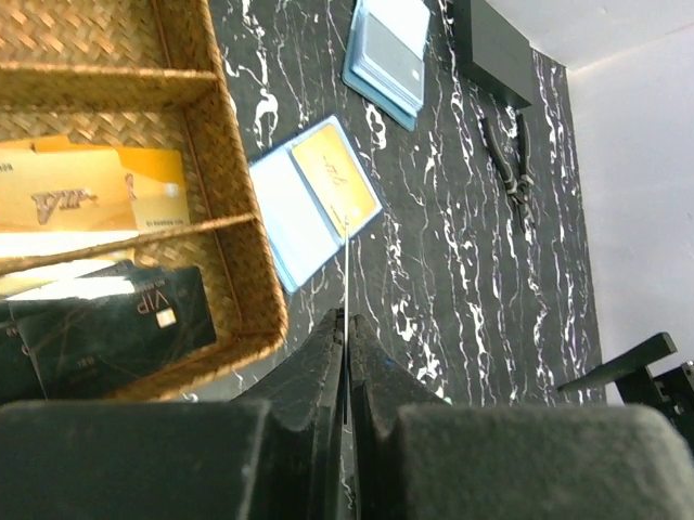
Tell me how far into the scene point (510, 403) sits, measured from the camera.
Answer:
58.9 cm
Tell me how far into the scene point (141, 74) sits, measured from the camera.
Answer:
24.2 cm
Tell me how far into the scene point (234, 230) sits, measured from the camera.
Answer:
30.8 cm
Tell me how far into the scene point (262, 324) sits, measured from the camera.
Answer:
30.4 cm
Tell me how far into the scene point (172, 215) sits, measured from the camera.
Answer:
30.5 cm
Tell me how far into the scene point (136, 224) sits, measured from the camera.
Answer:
28.6 cm
